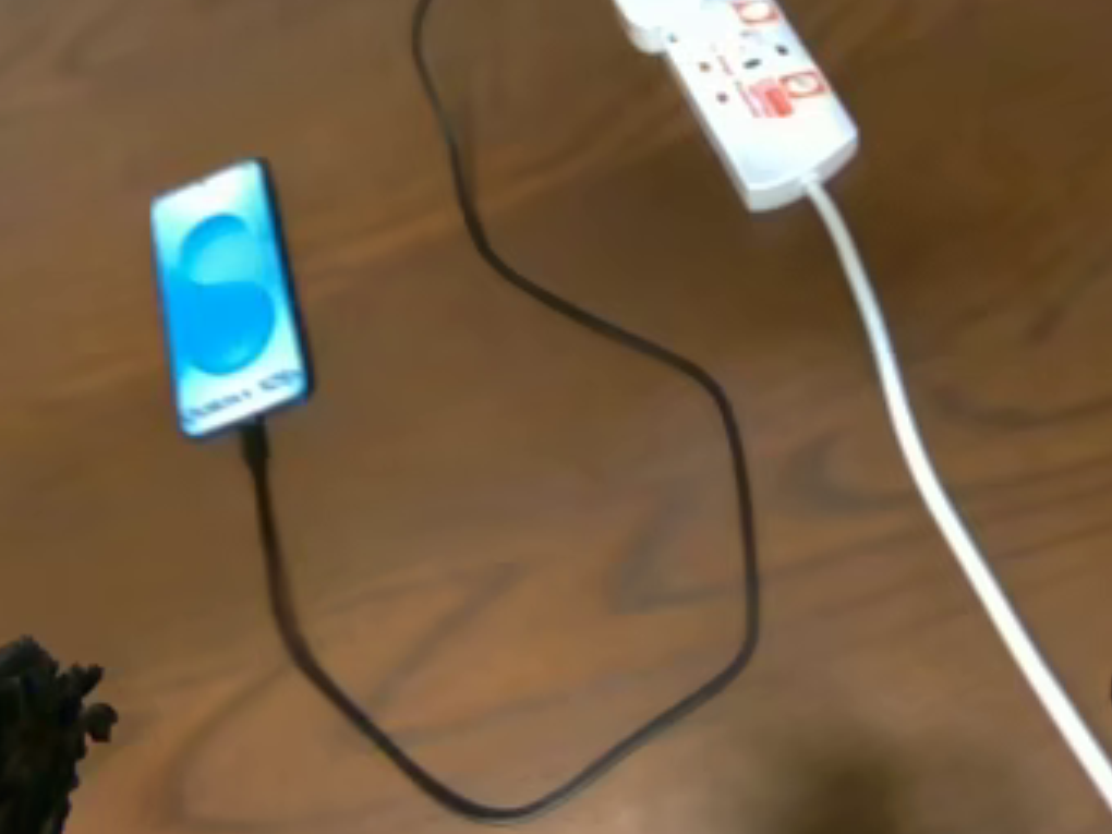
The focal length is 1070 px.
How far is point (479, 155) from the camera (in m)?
0.59
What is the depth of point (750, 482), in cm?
48.9
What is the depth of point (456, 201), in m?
0.59
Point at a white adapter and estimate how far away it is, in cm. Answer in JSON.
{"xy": [704, 17], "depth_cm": 55.2}
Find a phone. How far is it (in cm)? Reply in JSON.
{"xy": [230, 312], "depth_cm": 58.5}
